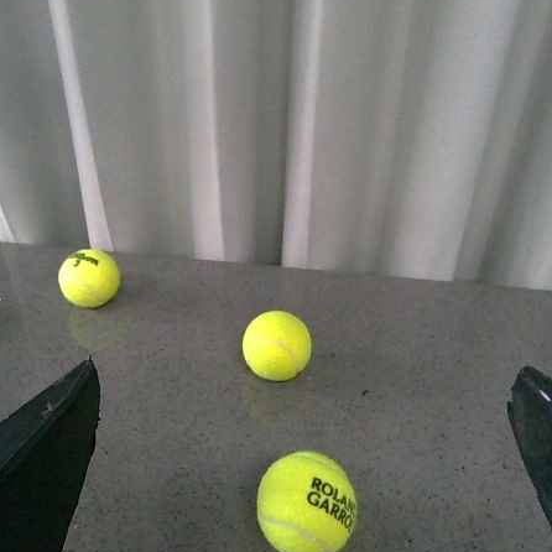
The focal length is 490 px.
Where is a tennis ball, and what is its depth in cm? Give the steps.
Position in the image: (307, 508)
Edges: (258, 504), (355, 504)
Size in pixels = 355 - 258 = 97 px
Actual size ~ 6.3 cm
Depth = focal length * actual size / size in pixels = 490 * 6.3 / 97 = 31.8 cm
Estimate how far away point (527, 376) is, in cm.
9.4
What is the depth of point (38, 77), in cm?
61.9
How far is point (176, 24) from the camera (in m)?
0.56
